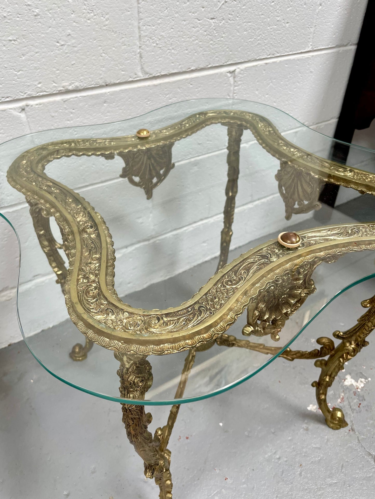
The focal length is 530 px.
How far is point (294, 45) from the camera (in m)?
1.35
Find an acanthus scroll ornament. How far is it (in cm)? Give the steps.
Location: (280, 301)
Edge pixels: (248, 334), (319, 258)
Apparent span = √((319 - 248)² + (334 - 258)²) = 104 px
Physical span ≈ 14.7 cm
Depth = focal length × physical span / apparent span = 530 × 14.7 / 104 = 74.9 cm
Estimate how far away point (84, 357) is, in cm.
70.3
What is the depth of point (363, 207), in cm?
91.7
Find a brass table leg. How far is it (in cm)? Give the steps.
Location: (230, 189)
Edge pixels: (223, 266), (237, 124)
Apparent span = √((237 - 223)² + (266 - 124)²) = 143 px
Physical span ≈ 28.8 cm
Depth = focal length × physical span / apparent span = 530 × 28.8 / 143 = 106.7 cm
